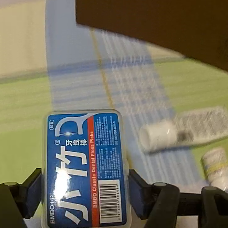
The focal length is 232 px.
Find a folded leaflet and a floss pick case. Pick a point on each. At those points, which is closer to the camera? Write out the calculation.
Folded leaflet: at (206, 122), depth ≈ 25.4 cm
Floss pick case: at (87, 169), depth ≈ 13.4 cm
Depths: 13.4 < 25.4
Answer: floss pick case
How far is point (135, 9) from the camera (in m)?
0.281
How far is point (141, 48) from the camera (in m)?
0.321
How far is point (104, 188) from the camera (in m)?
0.129
